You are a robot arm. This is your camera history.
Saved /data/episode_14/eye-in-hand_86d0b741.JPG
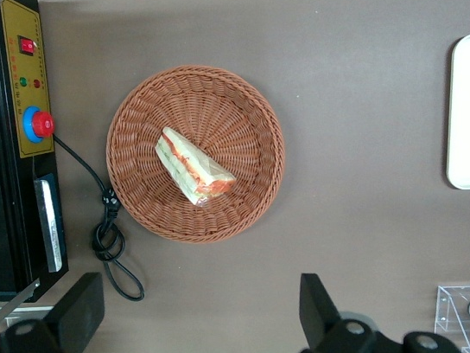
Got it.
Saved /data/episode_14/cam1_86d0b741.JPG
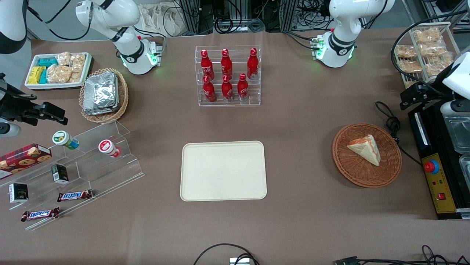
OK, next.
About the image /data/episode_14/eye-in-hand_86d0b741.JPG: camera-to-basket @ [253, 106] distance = 541 millimeters
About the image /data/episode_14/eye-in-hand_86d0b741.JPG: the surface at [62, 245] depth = 595 millimeters
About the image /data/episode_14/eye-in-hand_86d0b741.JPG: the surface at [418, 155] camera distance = 601 millimeters
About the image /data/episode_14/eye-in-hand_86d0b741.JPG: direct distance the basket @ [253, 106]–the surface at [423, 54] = 308 millimeters
